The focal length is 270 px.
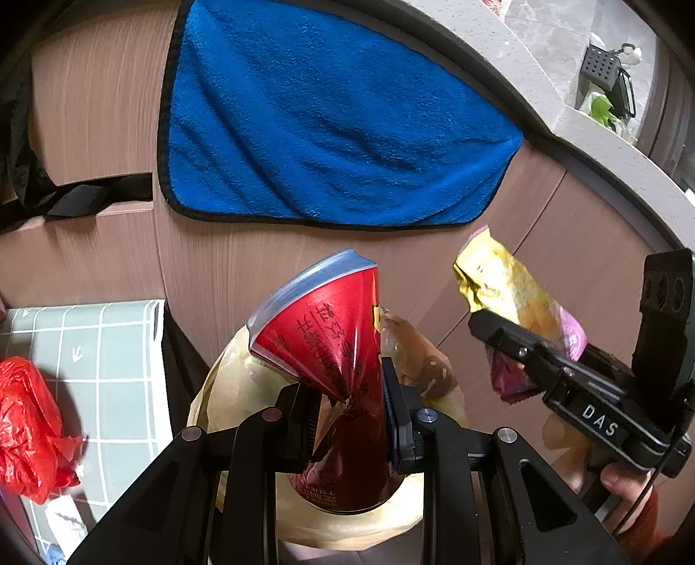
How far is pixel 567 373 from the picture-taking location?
84 millimetres

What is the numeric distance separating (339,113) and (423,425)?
18.9cm

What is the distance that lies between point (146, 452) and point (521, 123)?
483mm

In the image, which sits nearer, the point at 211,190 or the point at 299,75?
the point at 299,75

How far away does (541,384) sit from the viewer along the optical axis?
0.096 metres

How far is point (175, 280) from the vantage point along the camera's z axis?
0.208 m

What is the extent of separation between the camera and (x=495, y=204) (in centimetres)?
31.9

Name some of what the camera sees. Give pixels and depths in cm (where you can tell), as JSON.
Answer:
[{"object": "grey checked mat", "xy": [113, 348]}, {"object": "crushed red drink can", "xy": [331, 348], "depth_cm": 6.8}, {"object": "crumpled red bag", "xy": [30, 427]}, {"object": "blue towel", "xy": [331, 125], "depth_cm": 16.2}, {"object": "wrapper", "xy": [512, 304], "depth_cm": 13.6}, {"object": "pale yellow bag", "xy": [243, 390]}]

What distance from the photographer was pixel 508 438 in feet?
0.200

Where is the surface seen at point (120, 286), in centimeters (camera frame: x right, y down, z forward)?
(-21.0, -0.7, 17.8)

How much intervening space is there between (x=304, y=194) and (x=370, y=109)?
84 mm

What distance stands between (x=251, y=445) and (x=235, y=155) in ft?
0.552

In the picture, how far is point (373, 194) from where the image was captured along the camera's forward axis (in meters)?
0.225

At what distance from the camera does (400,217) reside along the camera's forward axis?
25.5 cm

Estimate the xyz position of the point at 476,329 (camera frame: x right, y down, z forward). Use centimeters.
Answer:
(7.3, 2.1, 14.0)

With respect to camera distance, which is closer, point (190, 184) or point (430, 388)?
point (190, 184)

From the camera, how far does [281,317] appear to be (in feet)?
0.225
